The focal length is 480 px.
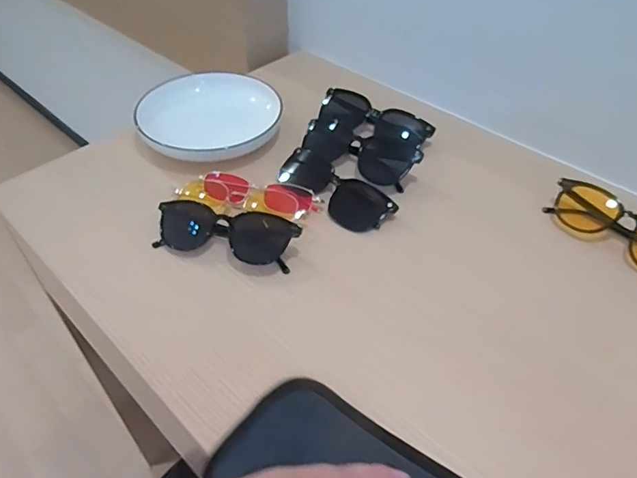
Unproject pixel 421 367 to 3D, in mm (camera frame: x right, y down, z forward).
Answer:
(87, 108, 411)

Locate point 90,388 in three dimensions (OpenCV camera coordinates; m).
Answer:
(-0.588, 0.386, 1.236)

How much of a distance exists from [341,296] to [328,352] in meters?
0.057

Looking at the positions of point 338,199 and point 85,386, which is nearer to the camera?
point 338,199

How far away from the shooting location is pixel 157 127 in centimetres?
57.5

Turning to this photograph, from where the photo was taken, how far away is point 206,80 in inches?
23.49

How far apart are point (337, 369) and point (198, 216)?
0.663ft

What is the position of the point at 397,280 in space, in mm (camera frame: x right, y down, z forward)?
(74, 40, 461)

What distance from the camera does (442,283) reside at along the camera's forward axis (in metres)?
0.470

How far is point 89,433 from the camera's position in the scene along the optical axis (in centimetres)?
120.6

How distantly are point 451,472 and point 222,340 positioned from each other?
20.2 cm

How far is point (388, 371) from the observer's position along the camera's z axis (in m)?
0.399

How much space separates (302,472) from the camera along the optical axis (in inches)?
11.94

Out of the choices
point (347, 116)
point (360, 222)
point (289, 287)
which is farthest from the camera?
point (347, 116)

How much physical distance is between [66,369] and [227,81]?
3.314 feet

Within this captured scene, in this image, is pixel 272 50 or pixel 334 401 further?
pixel 272 50

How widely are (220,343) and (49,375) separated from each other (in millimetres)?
1084

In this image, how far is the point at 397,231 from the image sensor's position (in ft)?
1.612

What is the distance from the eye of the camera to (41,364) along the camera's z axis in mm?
1271

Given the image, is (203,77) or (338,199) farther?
(203,77)

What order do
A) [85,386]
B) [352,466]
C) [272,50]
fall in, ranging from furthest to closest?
[85,386] → [272,50] → [352,466]

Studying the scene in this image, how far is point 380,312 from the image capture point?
43.5cm

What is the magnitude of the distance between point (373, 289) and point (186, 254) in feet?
0.590
